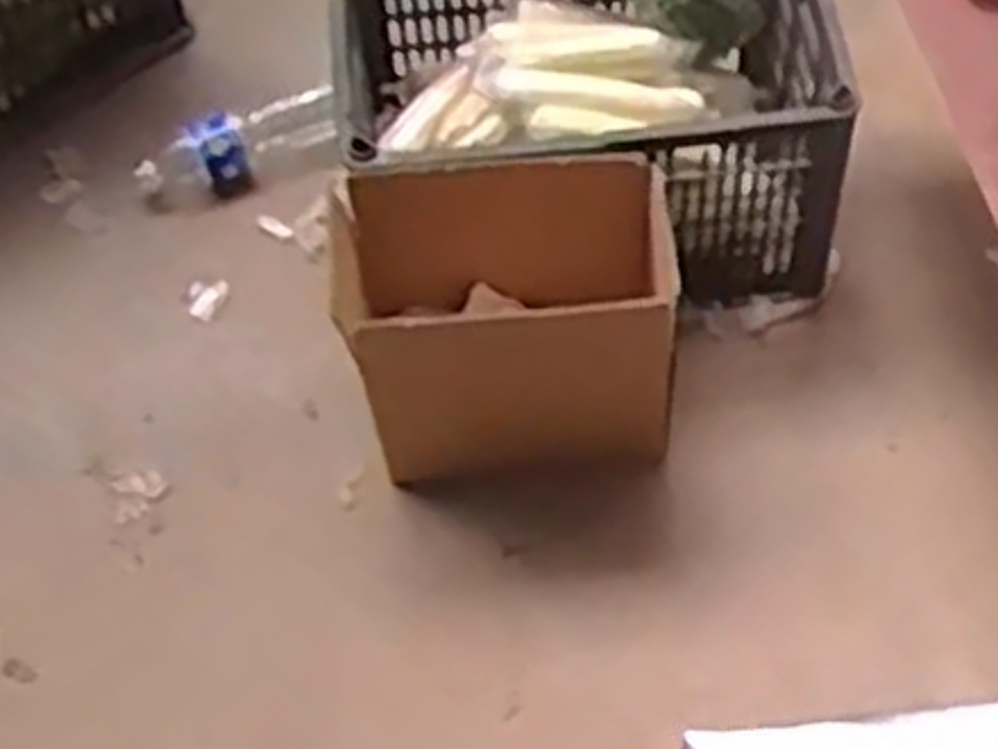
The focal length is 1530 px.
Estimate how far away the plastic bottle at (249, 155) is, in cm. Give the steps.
Opposite edges: (134, 177), (338, 127)
Physical size ≈ 21.8 cm
Apparent size = √((338 - 134)² + (177 - 127)²) = 210 px
Depth = focal length × physical size / apparent size = 1530 × 21.8 / 210 = 158.8 cm
